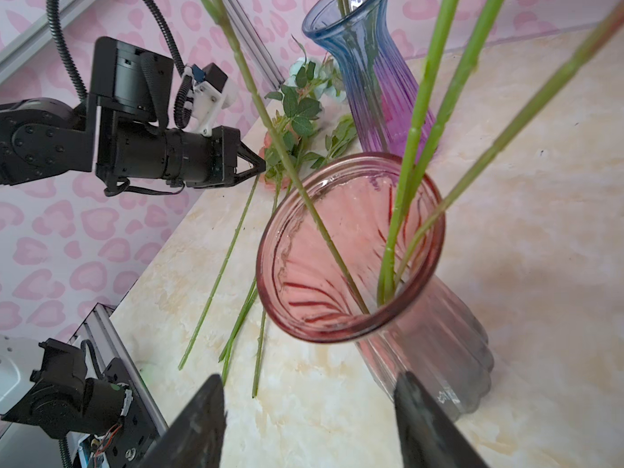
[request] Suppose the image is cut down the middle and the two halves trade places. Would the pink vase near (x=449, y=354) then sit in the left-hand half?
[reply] yes
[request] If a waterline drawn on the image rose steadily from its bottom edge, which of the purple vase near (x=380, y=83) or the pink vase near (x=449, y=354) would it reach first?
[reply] the pink vase
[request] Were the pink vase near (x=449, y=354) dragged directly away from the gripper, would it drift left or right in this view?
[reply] right
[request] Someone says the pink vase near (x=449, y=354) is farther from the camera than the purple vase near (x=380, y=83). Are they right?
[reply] no
